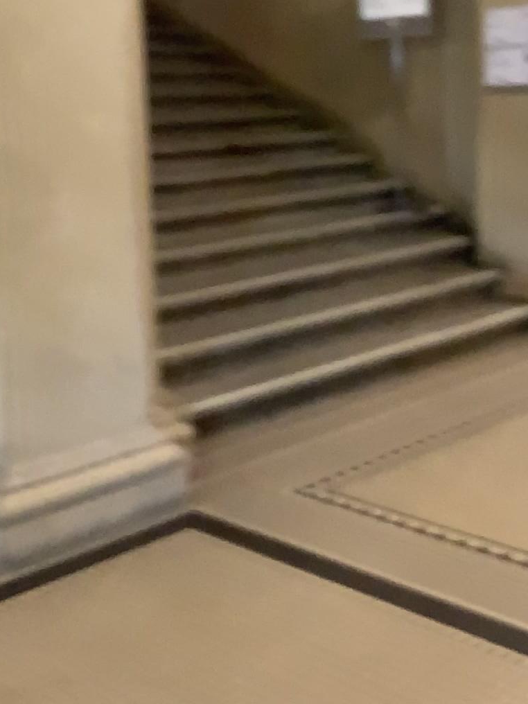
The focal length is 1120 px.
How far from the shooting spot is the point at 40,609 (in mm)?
3222

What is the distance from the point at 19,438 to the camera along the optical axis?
11.7ft

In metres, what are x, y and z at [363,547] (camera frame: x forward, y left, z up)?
(3.54, -0.31, -0.60)

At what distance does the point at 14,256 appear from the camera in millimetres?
3426

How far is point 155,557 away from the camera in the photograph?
3.54m

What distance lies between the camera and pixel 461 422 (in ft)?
15.5

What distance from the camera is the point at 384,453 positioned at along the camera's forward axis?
14.4 ft

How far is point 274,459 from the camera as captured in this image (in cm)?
441

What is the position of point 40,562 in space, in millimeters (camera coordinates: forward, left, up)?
(3482, 674, -634)

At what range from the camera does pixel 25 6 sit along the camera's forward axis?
10.8 feet

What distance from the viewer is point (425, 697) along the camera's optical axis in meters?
2.68
